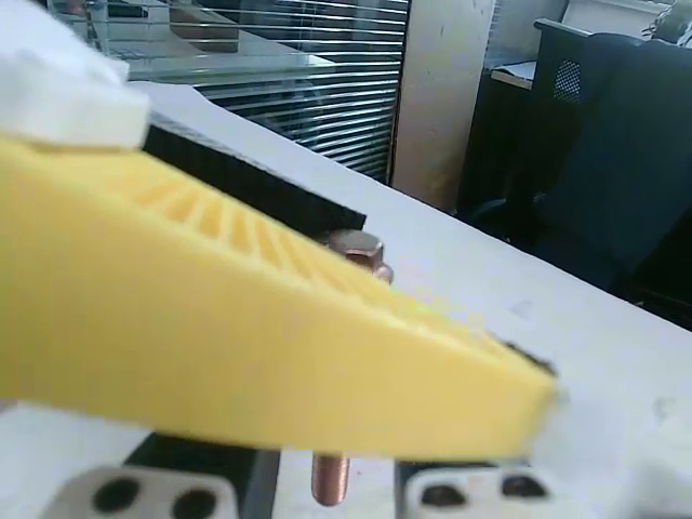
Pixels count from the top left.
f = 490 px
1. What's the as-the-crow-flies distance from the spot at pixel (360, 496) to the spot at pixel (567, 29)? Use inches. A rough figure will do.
Roughly 21 in
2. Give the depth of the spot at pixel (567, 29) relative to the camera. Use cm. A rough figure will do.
Roughly 53 cm
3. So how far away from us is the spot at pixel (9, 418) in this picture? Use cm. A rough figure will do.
Roughly 23 cm
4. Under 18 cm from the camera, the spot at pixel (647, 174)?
No
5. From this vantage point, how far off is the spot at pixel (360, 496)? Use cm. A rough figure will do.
Roughly 23 cm
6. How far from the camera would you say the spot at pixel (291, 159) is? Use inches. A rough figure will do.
Roughly 22 in
